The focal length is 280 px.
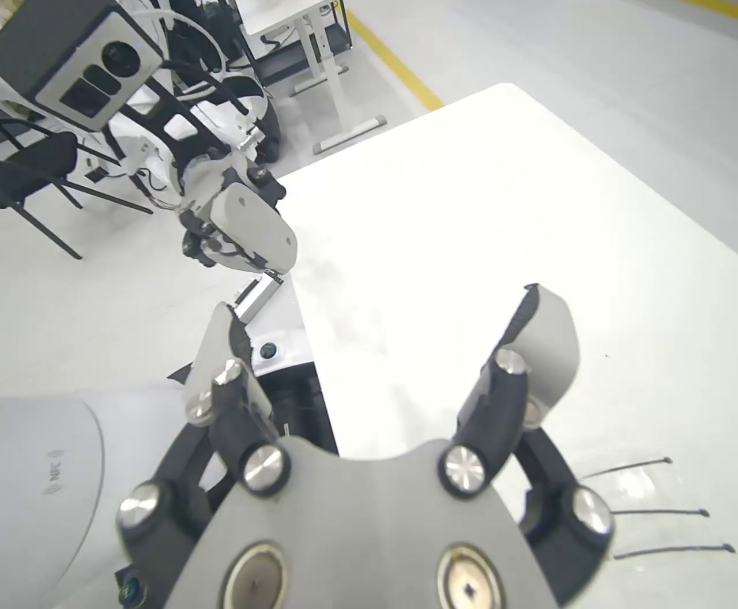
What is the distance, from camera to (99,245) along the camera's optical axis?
1673 mm

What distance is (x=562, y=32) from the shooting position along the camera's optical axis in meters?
1.56

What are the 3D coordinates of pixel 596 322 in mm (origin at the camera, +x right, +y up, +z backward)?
(295, -43, -345)

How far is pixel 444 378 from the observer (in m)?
0.35

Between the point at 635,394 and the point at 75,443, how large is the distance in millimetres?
627

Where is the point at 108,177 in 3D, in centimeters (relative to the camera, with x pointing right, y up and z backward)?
(-210.3, 88.5, -202.3)

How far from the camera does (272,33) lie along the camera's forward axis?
2.26m

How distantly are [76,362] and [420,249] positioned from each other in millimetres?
1884

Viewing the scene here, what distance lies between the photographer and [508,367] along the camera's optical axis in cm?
7.2

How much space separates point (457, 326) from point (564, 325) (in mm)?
306

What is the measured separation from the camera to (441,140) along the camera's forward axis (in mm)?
534

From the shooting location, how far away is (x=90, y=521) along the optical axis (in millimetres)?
259

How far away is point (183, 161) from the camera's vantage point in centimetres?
21.9

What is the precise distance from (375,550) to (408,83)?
85.42 inches

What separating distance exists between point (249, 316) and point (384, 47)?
2.13m

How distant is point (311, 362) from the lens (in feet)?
2.44

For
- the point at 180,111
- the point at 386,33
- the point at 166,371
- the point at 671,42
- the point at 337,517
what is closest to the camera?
the point at 337,517

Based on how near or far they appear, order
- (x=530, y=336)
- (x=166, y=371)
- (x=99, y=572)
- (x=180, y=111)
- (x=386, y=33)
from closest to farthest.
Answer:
(x=530, y=336), (x=180, y=111), (x=99, y=572), (x=166, y=371), (x=386, y=33)

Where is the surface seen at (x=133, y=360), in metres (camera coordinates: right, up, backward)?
(-1.179, -0.348, -1.253)

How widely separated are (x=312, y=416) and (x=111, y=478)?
0.51 meters

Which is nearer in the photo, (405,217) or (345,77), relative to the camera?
(405,217)

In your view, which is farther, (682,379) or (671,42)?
(671,42)
